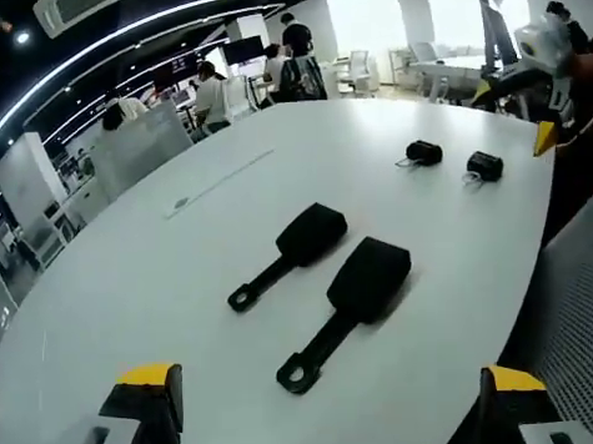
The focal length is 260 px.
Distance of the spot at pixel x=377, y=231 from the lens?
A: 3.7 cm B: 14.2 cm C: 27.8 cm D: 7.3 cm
C
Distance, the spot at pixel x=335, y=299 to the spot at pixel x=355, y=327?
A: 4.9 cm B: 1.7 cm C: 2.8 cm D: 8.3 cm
C
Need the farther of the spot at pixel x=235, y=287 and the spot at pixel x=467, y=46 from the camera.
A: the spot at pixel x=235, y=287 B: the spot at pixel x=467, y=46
B
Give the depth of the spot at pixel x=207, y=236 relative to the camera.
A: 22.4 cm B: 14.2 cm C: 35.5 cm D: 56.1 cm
C
